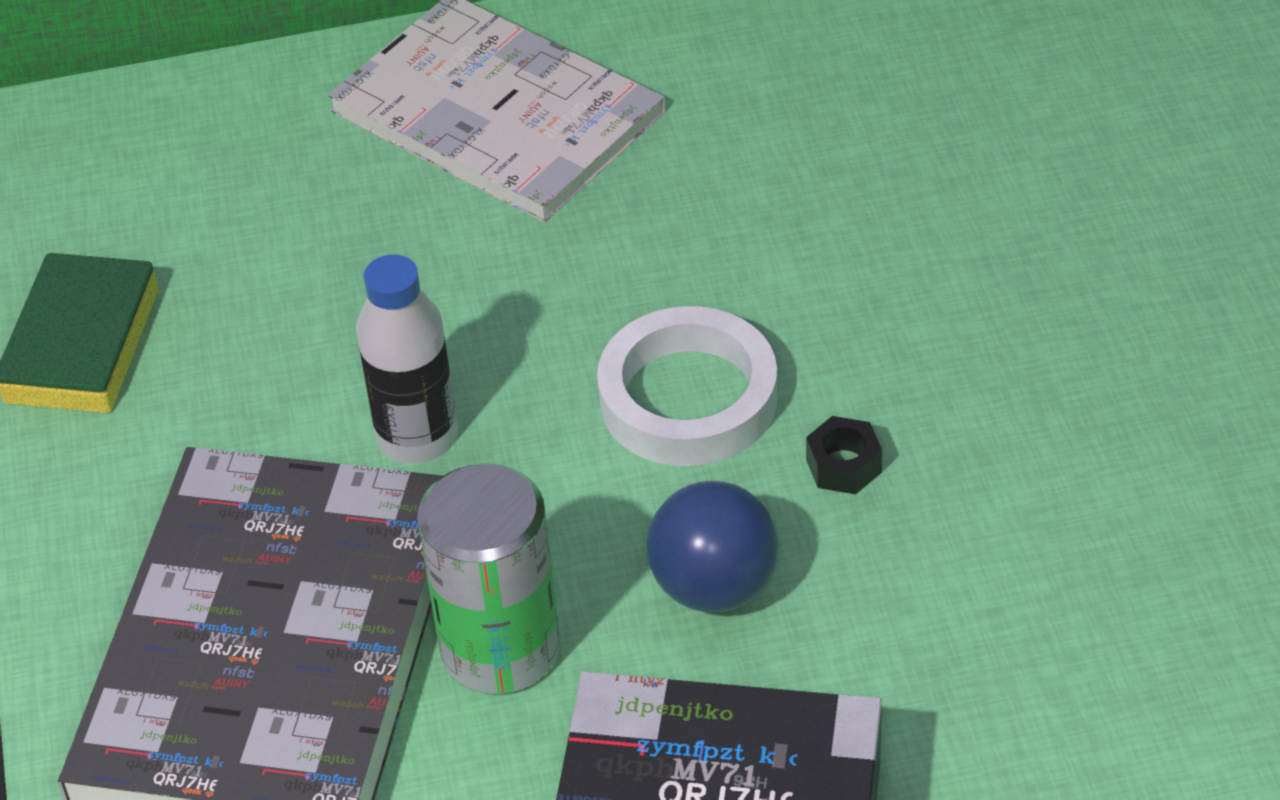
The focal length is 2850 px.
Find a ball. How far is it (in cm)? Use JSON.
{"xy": [712, 546], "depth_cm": 152.2}
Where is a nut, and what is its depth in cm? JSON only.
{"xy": [843, 440], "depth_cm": 164.0}
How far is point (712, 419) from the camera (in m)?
1.635
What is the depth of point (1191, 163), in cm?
179.1
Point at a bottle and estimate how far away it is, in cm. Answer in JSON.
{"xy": [405, 364], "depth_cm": 159.3}
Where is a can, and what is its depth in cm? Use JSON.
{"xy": [490, 577], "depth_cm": 146.3}
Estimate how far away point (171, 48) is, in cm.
200.9
